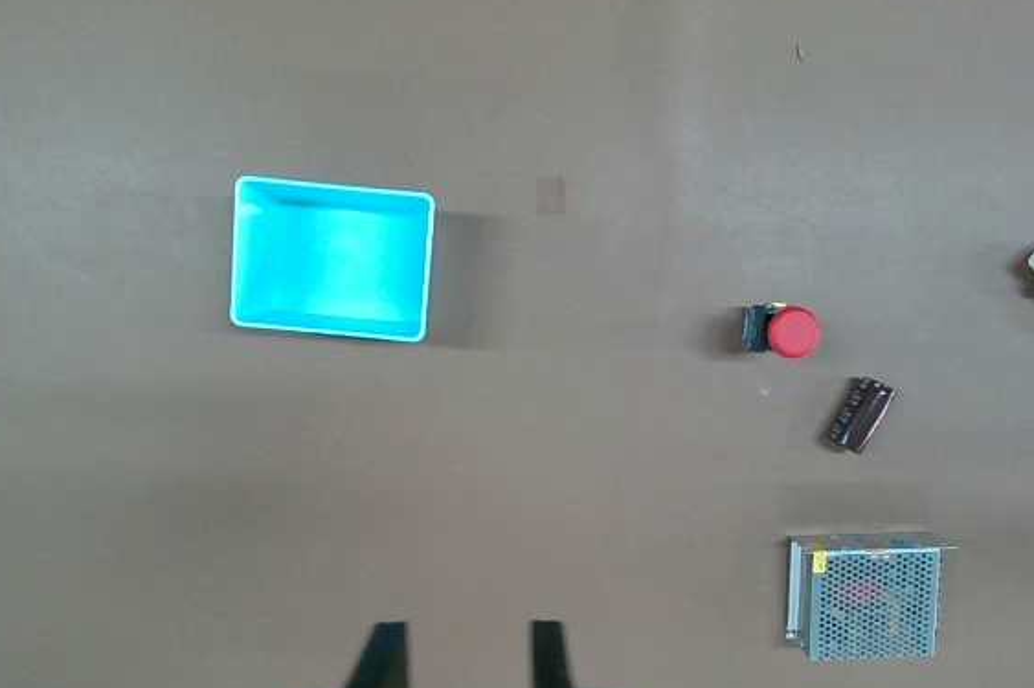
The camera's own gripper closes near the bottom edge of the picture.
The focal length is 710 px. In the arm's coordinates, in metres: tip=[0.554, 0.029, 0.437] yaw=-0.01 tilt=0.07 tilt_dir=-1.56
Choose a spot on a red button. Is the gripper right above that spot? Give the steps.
Red button: at (794, 327)
Going straight down, the gripper lands at: (499, 386)
Gap right in the image ≈ 0.221 m
Gap up in the image ≈ 0.050 m
Image right, in the arm's axes = (cos(yaw), sin(yaw)) = (cos(-0.01), sin(-0.01)) = (1.000, -0.010)
Image up, in the arm's axes = (-sin(yaw), cos(yaw)) = (0.010, 1.000)
Move = gap right × image right + gap up × image up = 0.221 × (1.000, -0.010) + 0.050 × (0.010, 1.000) = (0.222, 0.048) m
Target = tip + move = (0.554, 0.029) + (0.222, 0.048) = (0.776, 0.077) m
Length of the move = √(0.222² + 0.048²) = 0.227 m
Lined up (within 0.02 m)? 0.227 ≥ 0.02, so no
